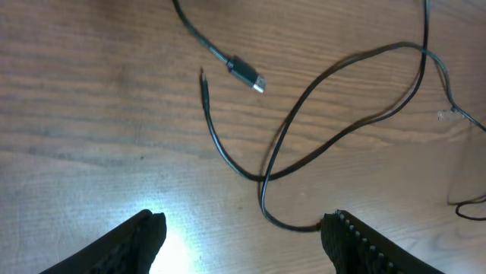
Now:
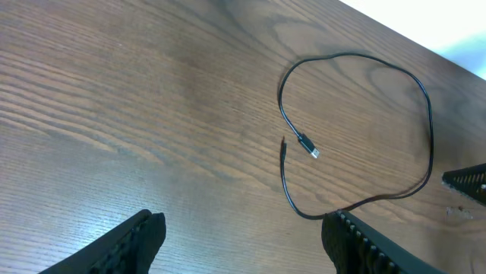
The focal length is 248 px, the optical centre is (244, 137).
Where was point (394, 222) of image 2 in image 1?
[378, 149]
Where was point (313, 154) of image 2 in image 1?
[256, 86]
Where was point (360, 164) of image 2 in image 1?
[331, 85]
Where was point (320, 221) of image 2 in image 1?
[284, 177]
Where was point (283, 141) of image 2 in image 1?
[202, 78]
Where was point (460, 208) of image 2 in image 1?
[452, 109]
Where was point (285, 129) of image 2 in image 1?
[202, 54]
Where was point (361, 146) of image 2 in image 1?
[330, 56]
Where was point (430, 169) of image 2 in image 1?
[422, 68]
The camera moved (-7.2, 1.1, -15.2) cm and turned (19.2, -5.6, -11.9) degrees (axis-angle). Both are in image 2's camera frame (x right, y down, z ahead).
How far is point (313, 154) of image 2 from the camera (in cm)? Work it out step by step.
In image 1: (256, 86)
Lens distortion: small
Without the rotation = (256, 86) rotated by (-19.2, 5.6, 11.9) degrees = (282, 176)
Disparity in x = 282 - 313 = -31 px
Pixels from centre = 282 - 244 = 38 px
Depth = (focal length * move right - pixels from centre * move ahead) / disparity = (248 * (-7.2) - 38 * (-15.2)) / (-31) = (-1785.6 - (-577.6)) / (-31) = -1208 / (-31) = 39.0 cm
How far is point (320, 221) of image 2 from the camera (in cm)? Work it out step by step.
In image 1: (284, 177)
Lens distortion: small
Without the rotation = (284, 177) rotated by (-19.2, 5.6, 11.9) degrees = (296, 284)
Disparity in y = 284 - 221 = 63 px
Pixels from centre = 284 - 137 = 147 px
Depth = (focal length * move down - pixels from centre * move ahead) / disparity = (248 * 1.1 - 147 * (-15.2)) / 63 = (272.8 - (-2234.4)) / 63 = 2507.2 / 63 = 39.8 cm
